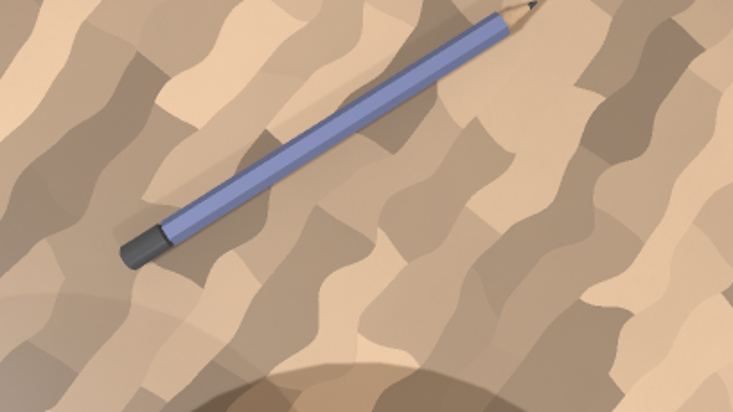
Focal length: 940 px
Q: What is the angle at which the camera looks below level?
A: ~88°
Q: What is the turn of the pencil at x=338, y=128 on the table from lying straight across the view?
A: ~32°
